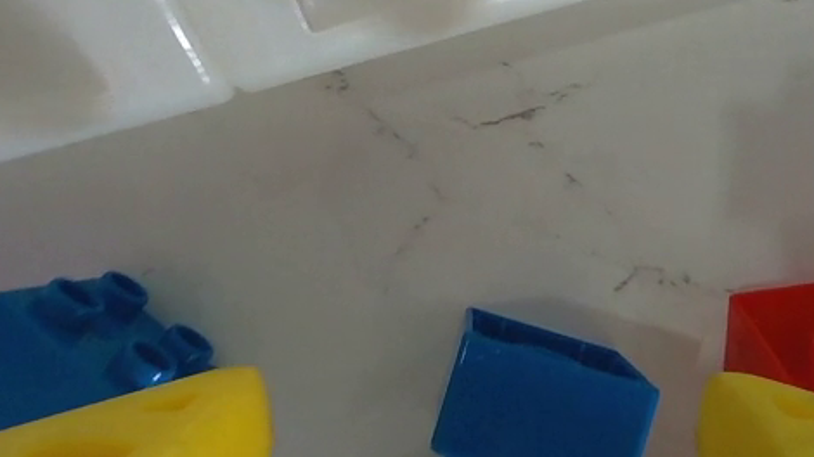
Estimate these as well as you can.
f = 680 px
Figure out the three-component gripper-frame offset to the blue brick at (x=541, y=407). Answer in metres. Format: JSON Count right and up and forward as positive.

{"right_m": 0.009, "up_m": -0.007, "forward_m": 0.006}

